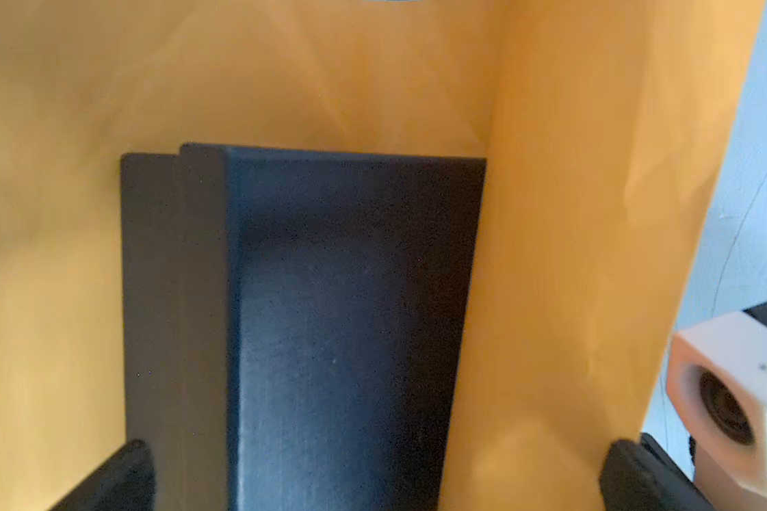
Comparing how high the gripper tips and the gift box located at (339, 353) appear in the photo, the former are lower.
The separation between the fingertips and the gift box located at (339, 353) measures 2.8 centimeters.
